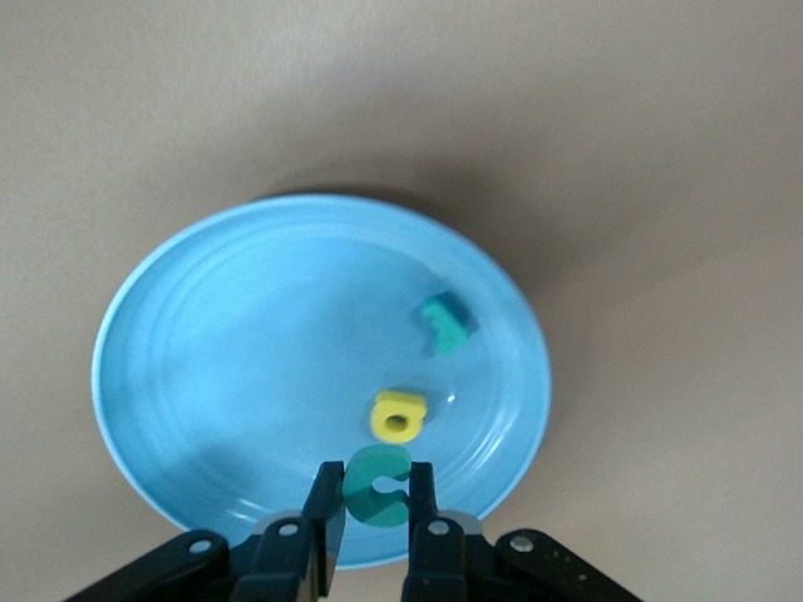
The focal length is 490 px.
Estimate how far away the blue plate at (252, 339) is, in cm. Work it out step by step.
Real size ≈ 18.6 cm
Opposite edges: (93, 388), (542, 338)
Apparent size = √((542 − 93)² + (388 − 338)²) = 452 px
Distance from the camera = focal length × real size / apparent size = 490 × 18.6 / 452 = 20.2 cm
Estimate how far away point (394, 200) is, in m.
0.20
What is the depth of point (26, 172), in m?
0.19
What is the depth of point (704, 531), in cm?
29.9
